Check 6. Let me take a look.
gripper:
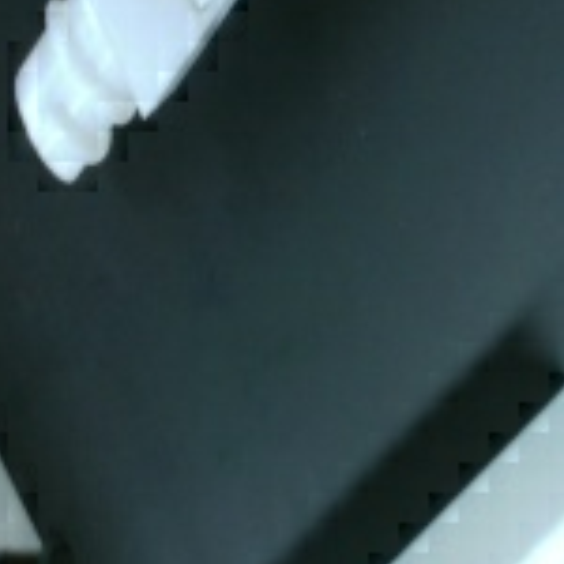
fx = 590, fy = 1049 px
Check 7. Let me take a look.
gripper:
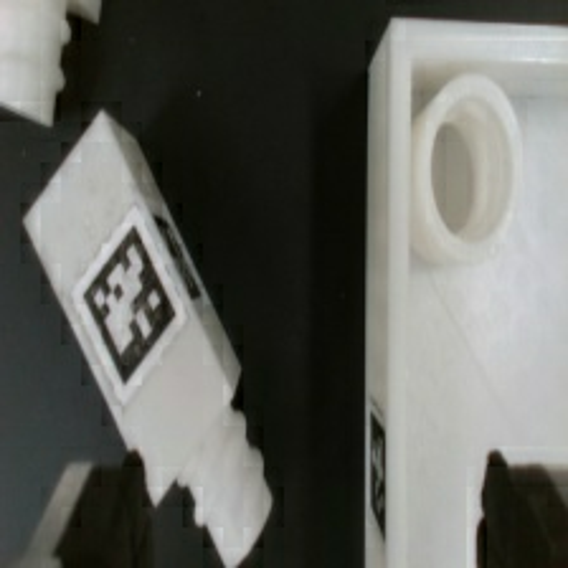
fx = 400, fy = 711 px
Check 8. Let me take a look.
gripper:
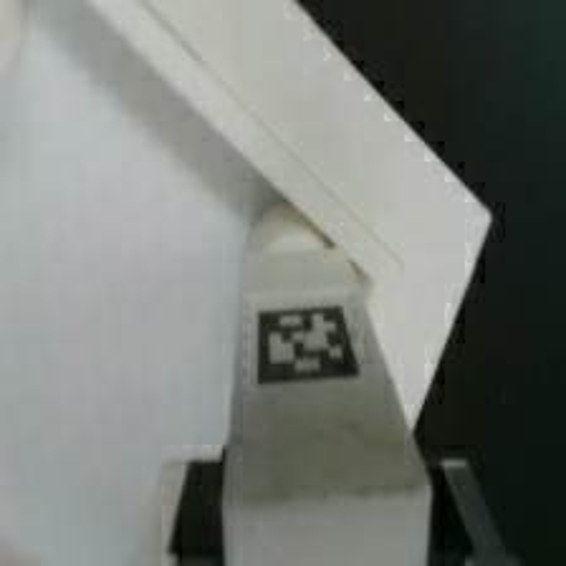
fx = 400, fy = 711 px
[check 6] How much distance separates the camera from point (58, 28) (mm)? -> ~143 mm
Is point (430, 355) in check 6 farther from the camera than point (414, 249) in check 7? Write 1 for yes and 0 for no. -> 1
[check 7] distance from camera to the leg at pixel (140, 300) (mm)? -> ~120 mm
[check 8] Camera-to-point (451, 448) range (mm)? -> ~169 mm
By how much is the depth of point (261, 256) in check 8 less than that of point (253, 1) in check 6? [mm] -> 53 mm
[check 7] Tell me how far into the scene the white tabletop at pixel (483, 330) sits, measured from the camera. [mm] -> ~152 mm
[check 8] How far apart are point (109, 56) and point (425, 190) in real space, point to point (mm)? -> ~105 mm
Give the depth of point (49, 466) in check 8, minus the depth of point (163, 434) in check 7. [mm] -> 35 mm
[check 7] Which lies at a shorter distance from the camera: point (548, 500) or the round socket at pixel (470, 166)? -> Point (548, 500)
